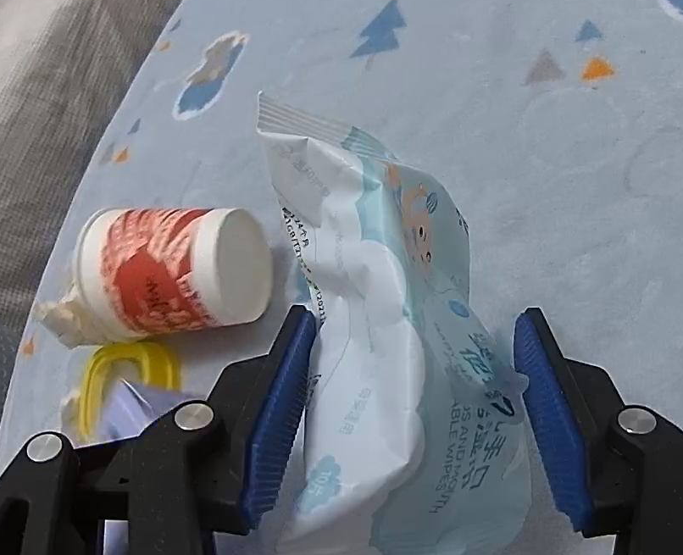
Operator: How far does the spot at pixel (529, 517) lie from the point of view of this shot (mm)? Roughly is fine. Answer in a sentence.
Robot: The depth is 162 mm.
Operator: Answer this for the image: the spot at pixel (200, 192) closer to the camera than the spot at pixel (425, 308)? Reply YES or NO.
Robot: NO
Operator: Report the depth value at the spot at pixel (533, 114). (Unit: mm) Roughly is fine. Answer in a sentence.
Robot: I'd say 224 mm.
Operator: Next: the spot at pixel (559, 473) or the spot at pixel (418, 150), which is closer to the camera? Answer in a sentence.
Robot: I'd say the spot at pixel (559, 473).
